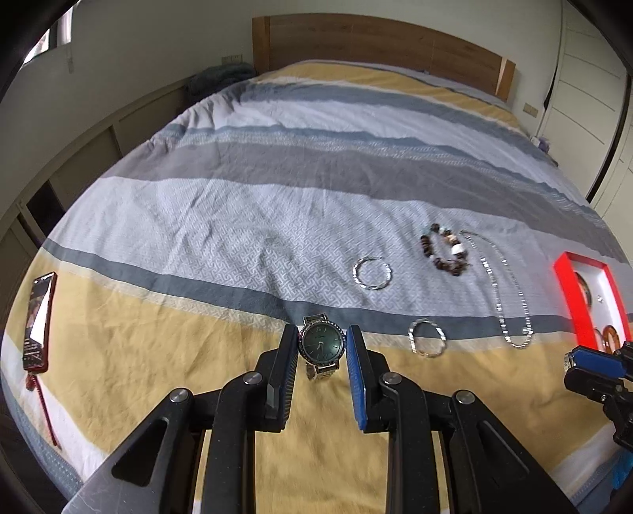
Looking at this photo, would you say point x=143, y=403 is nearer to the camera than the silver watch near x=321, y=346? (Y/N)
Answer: N
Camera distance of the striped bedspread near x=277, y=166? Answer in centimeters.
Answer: Roughly 37.4 cm from the viewpoint.
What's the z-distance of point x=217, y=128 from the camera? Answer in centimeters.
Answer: Point x=217, y=128 sits about 50.2 cm away.
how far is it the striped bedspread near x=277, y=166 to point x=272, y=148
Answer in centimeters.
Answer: About 8.2 cm.
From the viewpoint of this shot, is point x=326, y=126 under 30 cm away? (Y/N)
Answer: N
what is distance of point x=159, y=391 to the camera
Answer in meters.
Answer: Depth: 0.154 m.
